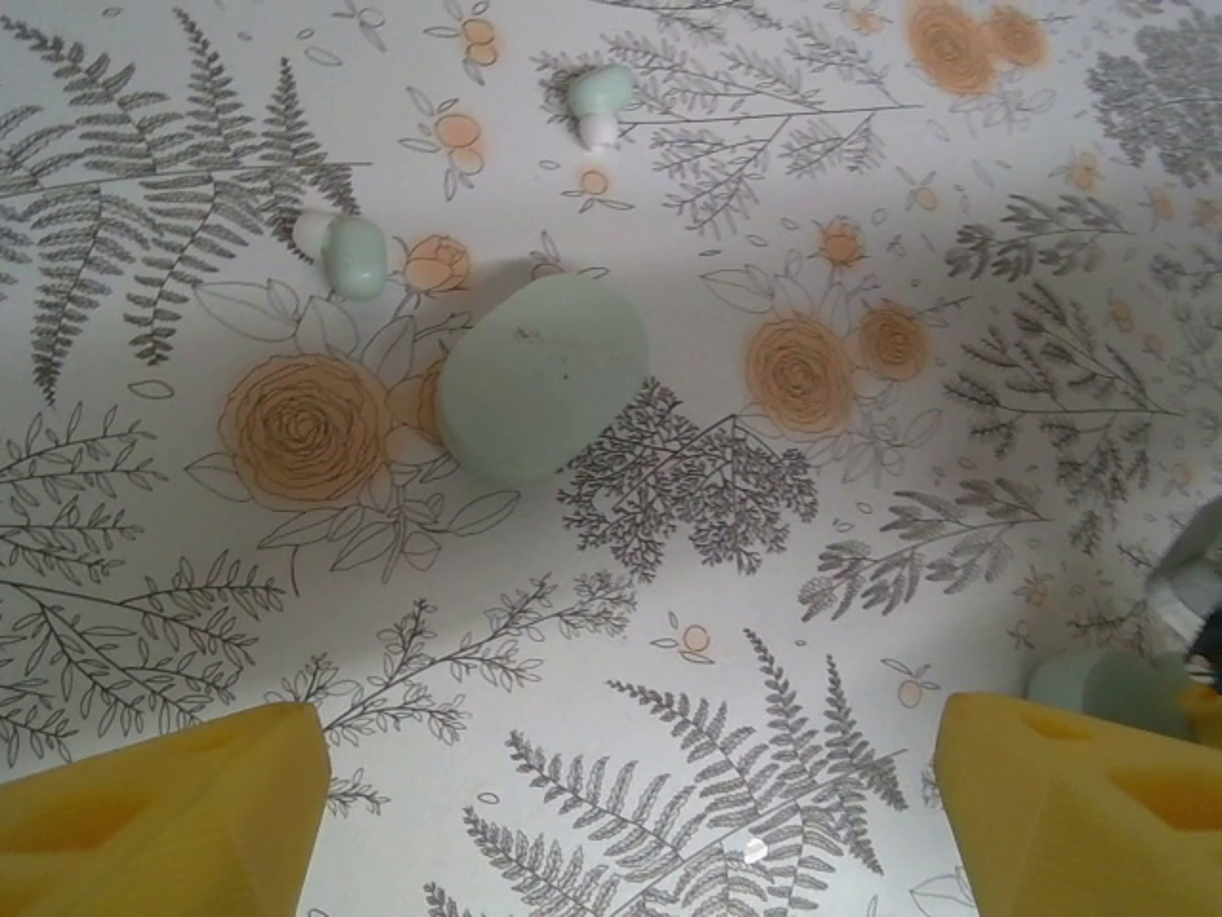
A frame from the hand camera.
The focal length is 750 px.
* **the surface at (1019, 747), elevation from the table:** 13cm.
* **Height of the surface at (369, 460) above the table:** 0cm.
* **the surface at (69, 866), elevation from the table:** 12cm.
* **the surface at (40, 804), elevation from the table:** 11cm.
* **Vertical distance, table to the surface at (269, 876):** 10cm.
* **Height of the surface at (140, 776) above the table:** 11cm.
